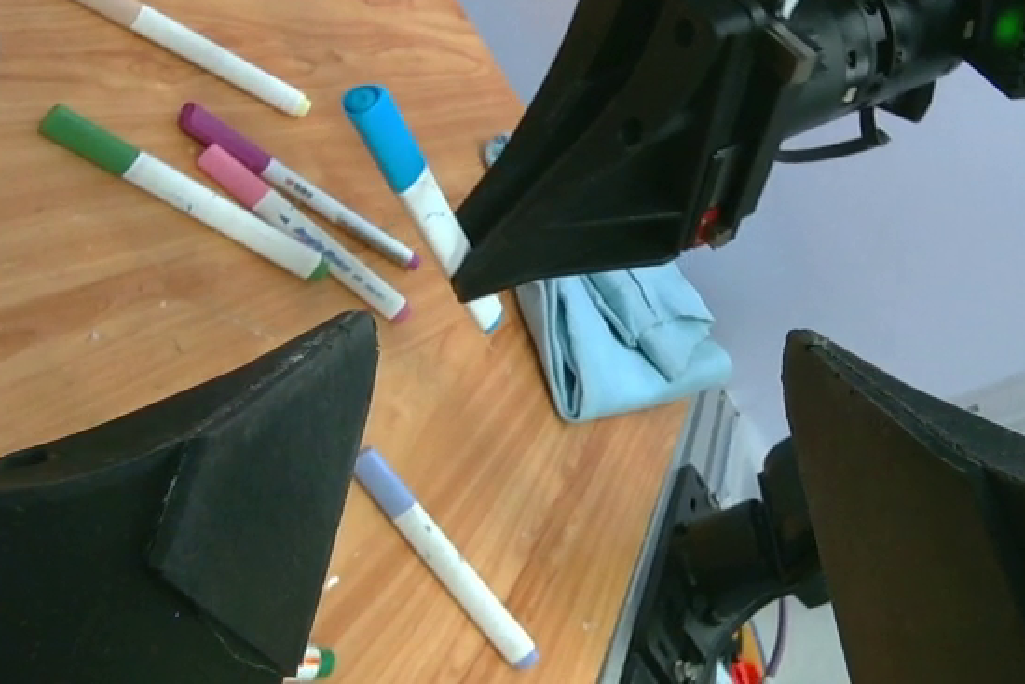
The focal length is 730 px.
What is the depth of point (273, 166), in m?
0.341
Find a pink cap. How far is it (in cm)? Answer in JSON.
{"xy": [218, 164], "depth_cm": 31.4}
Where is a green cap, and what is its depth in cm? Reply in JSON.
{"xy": [66, 127], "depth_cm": 25.9}
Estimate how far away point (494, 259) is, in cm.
23.6
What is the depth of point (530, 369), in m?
0.467
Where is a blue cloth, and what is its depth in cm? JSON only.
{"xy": [625, 343], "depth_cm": 55.7}
